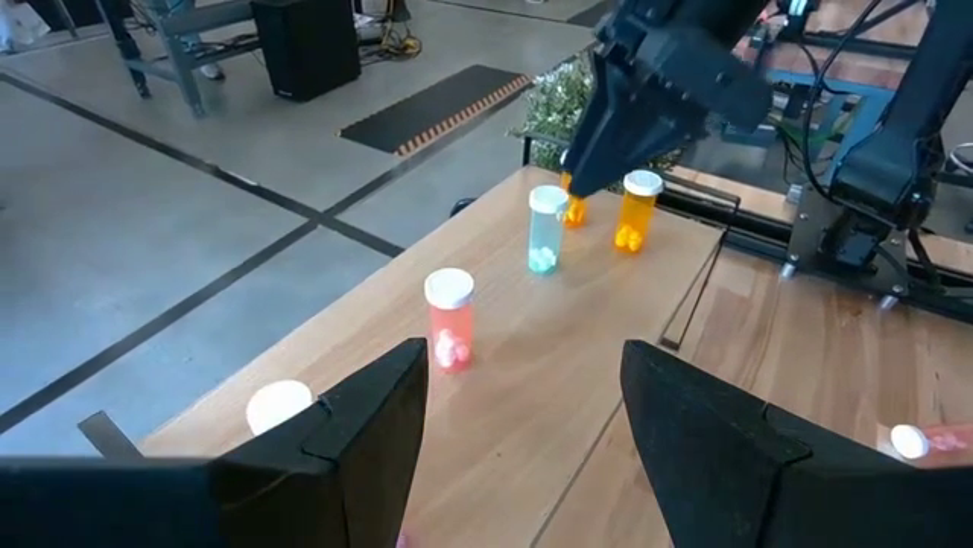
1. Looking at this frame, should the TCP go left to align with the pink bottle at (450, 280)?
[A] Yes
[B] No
[A]
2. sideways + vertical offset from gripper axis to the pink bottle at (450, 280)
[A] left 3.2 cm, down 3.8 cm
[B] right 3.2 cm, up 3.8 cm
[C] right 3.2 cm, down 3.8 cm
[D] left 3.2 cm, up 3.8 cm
[A]
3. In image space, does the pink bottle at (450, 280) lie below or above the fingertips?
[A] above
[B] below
[A]
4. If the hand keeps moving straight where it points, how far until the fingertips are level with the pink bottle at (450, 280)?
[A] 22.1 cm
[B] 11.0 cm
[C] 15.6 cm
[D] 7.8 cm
[C]
